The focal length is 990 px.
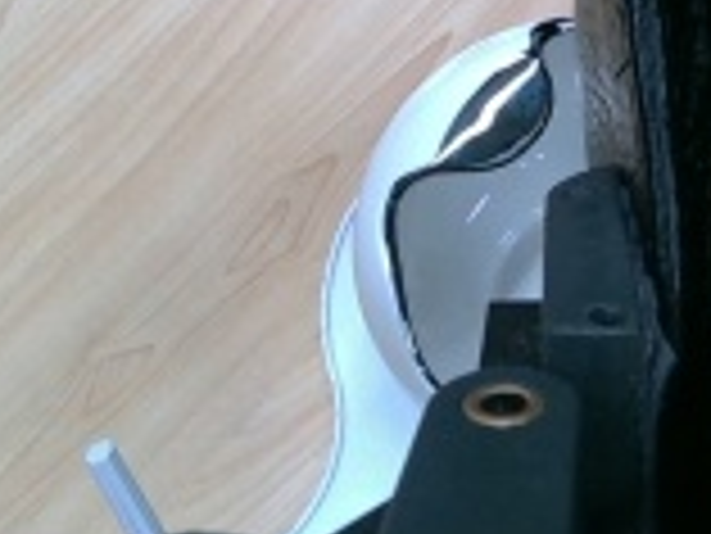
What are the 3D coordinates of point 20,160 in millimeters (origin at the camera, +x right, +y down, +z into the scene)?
(-132, -44, 435)

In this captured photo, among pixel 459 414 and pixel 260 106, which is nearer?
pixel 459 414

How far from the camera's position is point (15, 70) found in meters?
0.453

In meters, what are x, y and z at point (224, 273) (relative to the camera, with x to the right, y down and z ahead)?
(-0.047, 0.002, 0.395)

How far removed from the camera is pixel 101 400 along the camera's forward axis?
1.272 feet

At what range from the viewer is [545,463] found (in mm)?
66

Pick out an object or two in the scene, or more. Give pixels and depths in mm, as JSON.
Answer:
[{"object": "white stand", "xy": [459, 196], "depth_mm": 262}, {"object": "short white peg", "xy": [120, 486], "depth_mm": 259}]

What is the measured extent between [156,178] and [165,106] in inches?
1.31

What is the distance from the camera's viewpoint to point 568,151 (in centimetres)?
25.7

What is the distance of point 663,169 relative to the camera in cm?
8.6

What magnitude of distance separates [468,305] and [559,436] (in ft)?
0.653

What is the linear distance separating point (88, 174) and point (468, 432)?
376 mm

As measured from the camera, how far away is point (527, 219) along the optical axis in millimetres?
261

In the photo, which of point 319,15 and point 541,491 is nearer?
point 541,491

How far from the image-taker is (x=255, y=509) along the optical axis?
0.359 metres

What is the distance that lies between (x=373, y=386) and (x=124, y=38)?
0.199 metres

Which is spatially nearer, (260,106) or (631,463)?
(631,463)

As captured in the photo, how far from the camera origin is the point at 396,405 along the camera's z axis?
0.347 m
